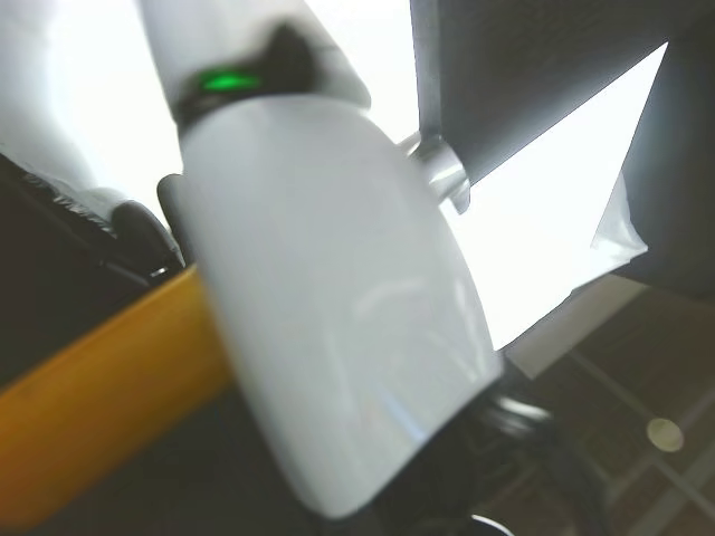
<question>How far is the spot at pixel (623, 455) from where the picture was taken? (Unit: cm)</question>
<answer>186.1 cm</answer>
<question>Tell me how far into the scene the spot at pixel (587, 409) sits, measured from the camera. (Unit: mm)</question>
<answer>2026 mm</answer>
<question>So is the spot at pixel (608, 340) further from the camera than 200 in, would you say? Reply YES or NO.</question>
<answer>NO</answer>
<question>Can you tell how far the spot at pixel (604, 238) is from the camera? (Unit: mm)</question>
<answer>650 mm</answer>
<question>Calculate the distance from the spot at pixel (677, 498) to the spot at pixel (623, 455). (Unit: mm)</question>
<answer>258 mm</answer>
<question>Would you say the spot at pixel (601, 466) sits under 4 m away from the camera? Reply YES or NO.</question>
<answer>YES</answer>
